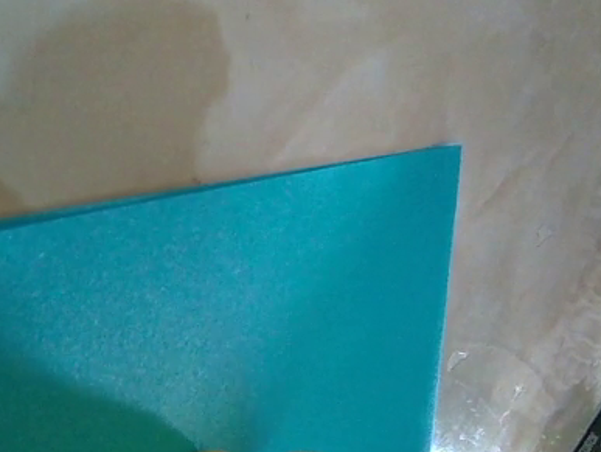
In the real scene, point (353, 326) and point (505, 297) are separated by 87 mm, point to point.
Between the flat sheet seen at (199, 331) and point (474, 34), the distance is 75 mm.
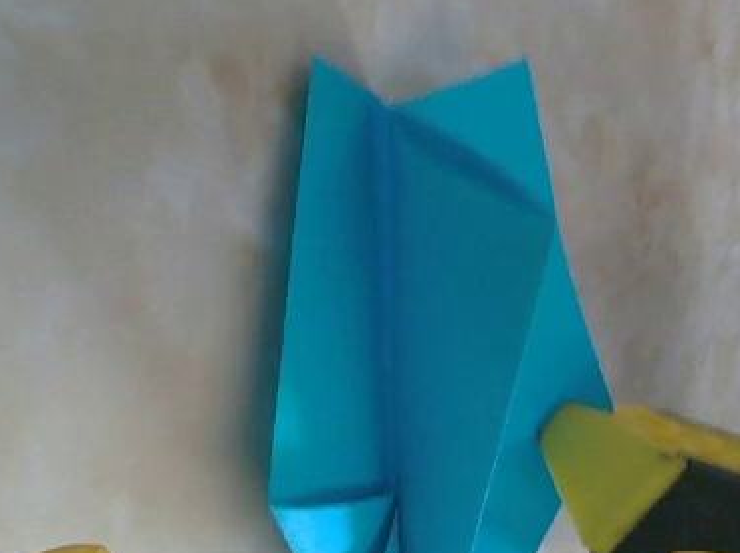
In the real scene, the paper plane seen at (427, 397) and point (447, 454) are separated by 14 mm, point to point.
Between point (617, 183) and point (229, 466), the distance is 195 mm.
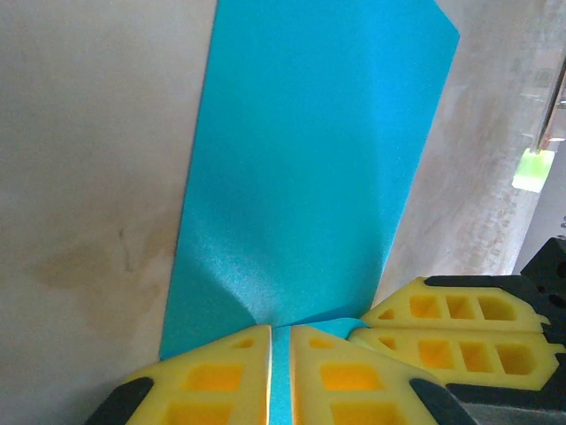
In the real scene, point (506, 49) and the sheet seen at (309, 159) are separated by 157 mm, point to point.
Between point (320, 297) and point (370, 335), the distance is 29 mm.
